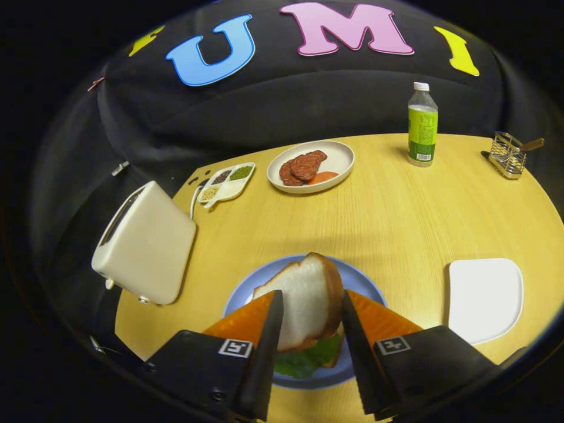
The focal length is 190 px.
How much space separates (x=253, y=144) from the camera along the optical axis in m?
0.657

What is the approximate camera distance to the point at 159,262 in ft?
0.877

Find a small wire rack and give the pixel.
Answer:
(506,155)

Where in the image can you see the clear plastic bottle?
(422, 124)

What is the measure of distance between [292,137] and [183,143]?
0.465 metres

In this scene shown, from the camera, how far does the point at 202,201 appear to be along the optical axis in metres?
0.469

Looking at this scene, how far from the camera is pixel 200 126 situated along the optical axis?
62.1 centimetres

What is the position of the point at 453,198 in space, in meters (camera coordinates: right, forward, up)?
(0.304, 0.243, 0.033)

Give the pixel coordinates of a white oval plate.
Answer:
[336,170]

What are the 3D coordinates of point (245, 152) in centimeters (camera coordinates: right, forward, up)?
(-14.2, 69.2, 25.5)

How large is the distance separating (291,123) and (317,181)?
319mm

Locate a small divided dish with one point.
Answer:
(226, 183)

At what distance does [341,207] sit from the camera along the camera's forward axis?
1.058 ft

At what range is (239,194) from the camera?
460 millimetres

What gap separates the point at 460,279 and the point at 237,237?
36.9 centimetres

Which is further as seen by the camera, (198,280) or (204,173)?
(204,173)

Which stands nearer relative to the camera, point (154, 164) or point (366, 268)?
point (366, 268)

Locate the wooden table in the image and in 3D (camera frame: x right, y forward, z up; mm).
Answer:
(400, 211), at (191, 271, 1)

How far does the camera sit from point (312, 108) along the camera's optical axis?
0.512m

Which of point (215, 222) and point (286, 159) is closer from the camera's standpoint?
point (215, 222)

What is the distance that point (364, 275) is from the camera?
0.643 feet

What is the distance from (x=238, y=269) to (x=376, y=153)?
1.422 ft
